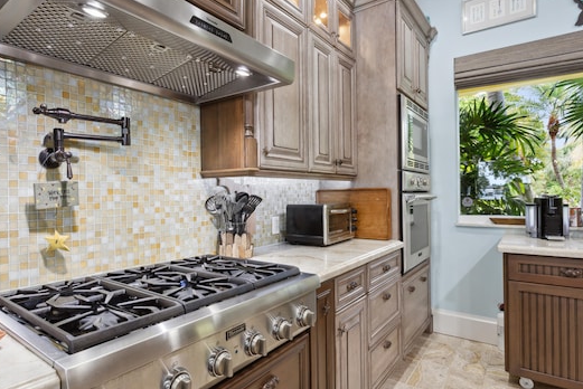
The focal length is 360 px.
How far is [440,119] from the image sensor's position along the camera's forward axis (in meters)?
3.24

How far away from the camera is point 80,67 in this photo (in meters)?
1.34

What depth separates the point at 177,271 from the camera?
1.45 meters

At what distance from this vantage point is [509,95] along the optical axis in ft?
10.3

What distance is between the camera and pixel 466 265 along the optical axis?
3.15 meters

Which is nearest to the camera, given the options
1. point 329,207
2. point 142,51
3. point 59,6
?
point 59,6

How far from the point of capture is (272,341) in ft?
4.05

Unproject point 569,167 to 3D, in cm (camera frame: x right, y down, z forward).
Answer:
(212, -21, 290)

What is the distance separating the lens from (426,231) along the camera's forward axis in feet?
9.93

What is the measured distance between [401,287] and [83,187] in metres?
2.04

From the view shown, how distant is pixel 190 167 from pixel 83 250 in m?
0.65

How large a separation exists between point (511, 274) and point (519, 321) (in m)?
0.29

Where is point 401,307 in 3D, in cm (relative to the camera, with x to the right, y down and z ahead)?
(74, 78, 250)

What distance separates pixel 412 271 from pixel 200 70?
2095 mm

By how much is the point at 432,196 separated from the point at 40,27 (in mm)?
2860

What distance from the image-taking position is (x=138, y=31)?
109 centimetres

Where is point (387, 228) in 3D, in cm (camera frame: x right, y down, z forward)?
(65, 23, 250)

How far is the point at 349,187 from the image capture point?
109 inches

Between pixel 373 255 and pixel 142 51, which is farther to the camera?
pixel 373 255

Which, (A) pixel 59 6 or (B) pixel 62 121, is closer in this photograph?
(A) pixel 59 6

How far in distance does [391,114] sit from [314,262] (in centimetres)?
130

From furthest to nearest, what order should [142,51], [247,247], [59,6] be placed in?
[247,247], [142,51], [59,6]

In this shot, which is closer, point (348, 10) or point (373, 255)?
point (373, 255)
